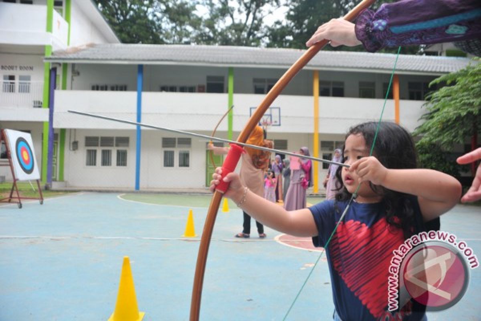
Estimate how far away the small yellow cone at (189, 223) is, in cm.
520.3
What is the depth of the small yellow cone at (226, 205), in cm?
847.7
